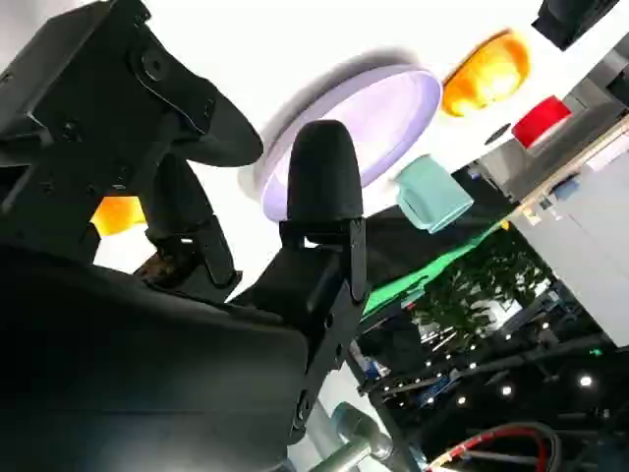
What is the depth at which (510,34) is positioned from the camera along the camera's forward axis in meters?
0.36

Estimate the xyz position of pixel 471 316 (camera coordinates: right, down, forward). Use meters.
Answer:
(1.601, 0.782, 3.926)

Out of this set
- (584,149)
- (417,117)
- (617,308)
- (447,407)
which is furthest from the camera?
(447,407)

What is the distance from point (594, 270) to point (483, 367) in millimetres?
2608

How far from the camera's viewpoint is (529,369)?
4.16 meters

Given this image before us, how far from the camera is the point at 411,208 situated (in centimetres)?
55.7

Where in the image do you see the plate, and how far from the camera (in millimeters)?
(378, 112), 357 millimeters

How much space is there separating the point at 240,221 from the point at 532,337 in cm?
465.9

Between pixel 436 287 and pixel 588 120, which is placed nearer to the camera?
pixel 588 120

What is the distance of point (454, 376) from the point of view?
176.16 inches

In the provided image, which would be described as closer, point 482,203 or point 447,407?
point 482,203

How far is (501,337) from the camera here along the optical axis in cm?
430.9

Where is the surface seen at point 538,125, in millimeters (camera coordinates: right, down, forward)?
(404, -207, 690)

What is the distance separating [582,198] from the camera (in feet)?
6.55

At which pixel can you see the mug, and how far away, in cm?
[432,192], 54.2 cm

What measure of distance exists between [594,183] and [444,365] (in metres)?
2.99

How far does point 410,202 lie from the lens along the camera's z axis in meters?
0.56

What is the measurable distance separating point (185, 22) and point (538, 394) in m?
4.82

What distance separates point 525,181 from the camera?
188.8 centimetres
